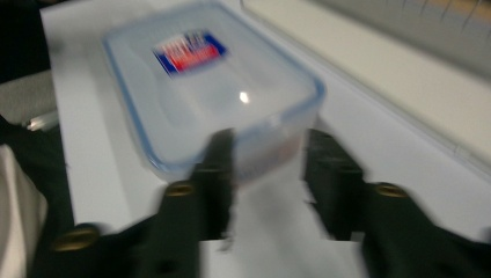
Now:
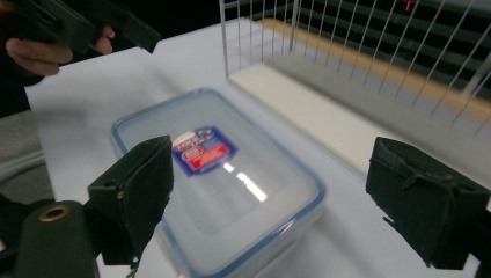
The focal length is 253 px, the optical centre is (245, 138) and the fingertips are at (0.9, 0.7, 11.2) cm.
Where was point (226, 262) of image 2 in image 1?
[194, 153]
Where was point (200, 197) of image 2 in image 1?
[180, 96]
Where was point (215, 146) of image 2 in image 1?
[204, 48]
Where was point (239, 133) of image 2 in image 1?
[234, 39]
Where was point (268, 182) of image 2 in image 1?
[258, 84]
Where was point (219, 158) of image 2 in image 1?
[206, 60]
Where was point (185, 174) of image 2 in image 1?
[168, 75]
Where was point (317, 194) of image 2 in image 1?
[313, 94]
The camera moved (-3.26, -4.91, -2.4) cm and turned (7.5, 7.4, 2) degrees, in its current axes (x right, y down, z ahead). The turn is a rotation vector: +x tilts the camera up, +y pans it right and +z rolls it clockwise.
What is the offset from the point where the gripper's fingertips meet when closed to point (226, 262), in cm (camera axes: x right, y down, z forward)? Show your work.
In image 1: (194, 153)
Lens distortion: small
Without the rotation = (194, 153) rotated by (-7.5, -7.4, -2) degrees = (159, 190)
Parallax in y = 190 - 262 = -72 px
Pixels from centre = 190 - 138 = 52 px
Depth = (focal length * move down - pixels from centre * move ahead) / parallax = (253 * (-4.91) - 52 * (-2.4)) / (-72) = (-1242.23 - (-124.8)) / (-72) = -1117.43 / (-72) = 15.5 cm
Right of the camera = (x - centre x) * depth / focal length = (226 - 245) * 15.5 / 253 = -1.2 cm
Down from the camera = (y - centre y) * depth / focal length = (262 - 138) * 15.5 / 253 = 7.6 cm
From the fingertips = (right, down, depth) - fingertips = (-1.2, 7.6, 15.5) - (0.9, 0.7, 11.2) = (-2.1, 6.9, 4.3) cm
Is that point where the fingertips would close? no
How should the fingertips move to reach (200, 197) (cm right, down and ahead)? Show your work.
In image 1: (180, 96)
Lens distortion: small
Without the rotation = (180, 96) rotated by (-7.5, -7.4, -2) degrees = (144, 131)
Parallax in y = 131 - 197 = -66 px
Pixels from centre = 131 - 138 = -7 px
Depth = (focal length * move down - pixels from centre * move ahead) / parallax = (253 * (-4.91) - (-7) * (-2.4)) / (-66) = (-1242.23 - 16.8) / (-66) = -1259.03 / (-66) = 19.1 cm
Right of the camera = (x - centre x) * depth / focal length = (200 - 245) * 19.1 / 253 = -3.4 cm
Down from the camera = (y - centre y) * depth / focal length = (197 - 138) * 19.1 / 253 = 4.5 cm
From the fingertips = (right, down, depth) - fingertips = (-3.4, 4.5, 19.1) - (0.9, 0.7, 11.2) = (-4.3, 3.8, 7.9) cm
Is that point where the fingertips would close? no
